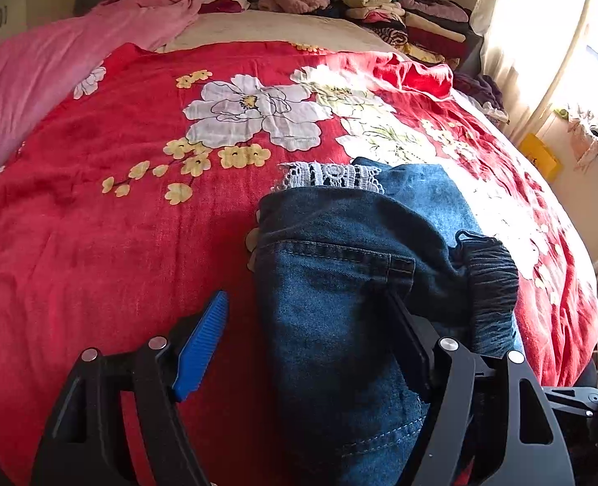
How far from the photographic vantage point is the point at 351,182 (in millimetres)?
157

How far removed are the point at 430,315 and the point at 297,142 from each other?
18.3 cm

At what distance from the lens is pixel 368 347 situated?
10.2 centimetres

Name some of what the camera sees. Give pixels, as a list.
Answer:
- pink quilt [34,78]

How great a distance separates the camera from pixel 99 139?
193 mm

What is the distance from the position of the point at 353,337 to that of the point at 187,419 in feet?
0.32

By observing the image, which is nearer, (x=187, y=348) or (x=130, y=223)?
(x=187, y=348)

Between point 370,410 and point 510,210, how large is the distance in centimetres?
29.4

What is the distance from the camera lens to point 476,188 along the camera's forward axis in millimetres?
244

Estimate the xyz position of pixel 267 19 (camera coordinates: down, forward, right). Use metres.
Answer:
(-1.008, 0.814, -0.149)

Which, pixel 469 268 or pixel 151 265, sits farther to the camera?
pixel 151 265

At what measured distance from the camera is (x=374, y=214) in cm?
12.9

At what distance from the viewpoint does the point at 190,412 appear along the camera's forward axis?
0.10 meters

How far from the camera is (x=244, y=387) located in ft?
0.39

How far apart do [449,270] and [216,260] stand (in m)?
0.13

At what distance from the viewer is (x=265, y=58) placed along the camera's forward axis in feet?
1.03

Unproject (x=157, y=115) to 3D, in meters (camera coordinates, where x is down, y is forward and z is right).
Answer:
(-0.136, 0.221, -0.155)

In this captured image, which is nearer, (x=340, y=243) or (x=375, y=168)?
(x=340, y=243)
